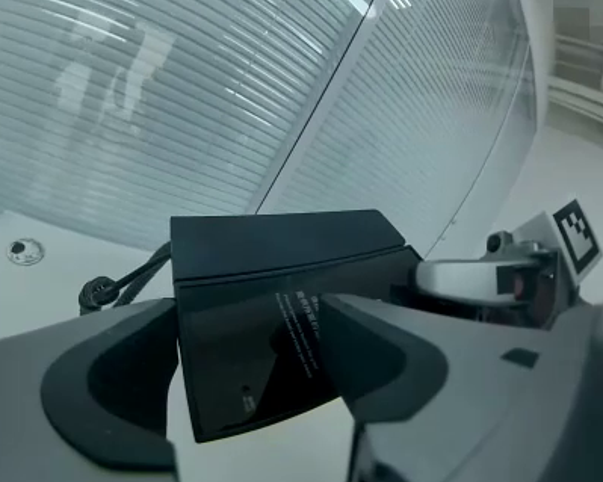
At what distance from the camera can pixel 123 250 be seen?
1.206 ft

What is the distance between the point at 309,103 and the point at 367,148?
9.21 inches

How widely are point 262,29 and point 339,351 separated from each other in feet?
1.620

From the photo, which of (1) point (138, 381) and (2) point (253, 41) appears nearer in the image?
(1) point (138, 381)

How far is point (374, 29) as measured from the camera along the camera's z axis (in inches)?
15.86

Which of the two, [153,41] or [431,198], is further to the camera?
[431,198]

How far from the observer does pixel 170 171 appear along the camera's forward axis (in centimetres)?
40.0

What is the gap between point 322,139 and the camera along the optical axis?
522mm

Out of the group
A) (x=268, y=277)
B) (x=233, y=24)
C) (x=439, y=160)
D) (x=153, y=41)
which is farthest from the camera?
(x=439, y=160)

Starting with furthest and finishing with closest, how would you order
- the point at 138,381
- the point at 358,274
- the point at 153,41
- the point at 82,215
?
the point at 82,215
the point at 153,41
the point at 358,274
the point at 138,381

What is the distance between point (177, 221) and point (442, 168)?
39.76 inches

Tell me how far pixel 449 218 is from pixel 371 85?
883mm

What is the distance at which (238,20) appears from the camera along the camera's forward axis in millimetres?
280

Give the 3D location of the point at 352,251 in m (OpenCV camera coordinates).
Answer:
(0.031, 0.007, 0.145)

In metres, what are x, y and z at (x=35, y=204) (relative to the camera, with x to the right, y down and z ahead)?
(-0.546, -0.043, 0.274)

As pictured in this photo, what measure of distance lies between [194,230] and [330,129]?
49.5 centimetres

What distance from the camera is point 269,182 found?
526 millimetres

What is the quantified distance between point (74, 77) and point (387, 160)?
804mm

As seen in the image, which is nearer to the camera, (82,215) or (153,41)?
(153,41)

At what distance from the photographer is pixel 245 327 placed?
10.5 cm

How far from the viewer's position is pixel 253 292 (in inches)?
4.43

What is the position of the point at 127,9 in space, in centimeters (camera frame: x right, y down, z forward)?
(-26.7, -37.2, 17.7)

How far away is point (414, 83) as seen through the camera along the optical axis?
1.824ft
